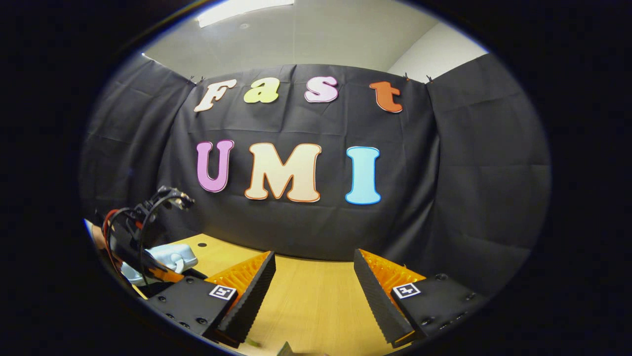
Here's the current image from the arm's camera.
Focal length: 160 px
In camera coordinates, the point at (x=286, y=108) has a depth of 0.76 meters.
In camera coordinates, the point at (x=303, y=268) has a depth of 0.62 meters.
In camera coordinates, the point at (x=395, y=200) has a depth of 0.70 meters.
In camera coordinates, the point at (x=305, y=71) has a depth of 0.79 meters.
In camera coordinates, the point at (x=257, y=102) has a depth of 0.77 meters.
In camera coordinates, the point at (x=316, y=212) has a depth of 0.71 meters.
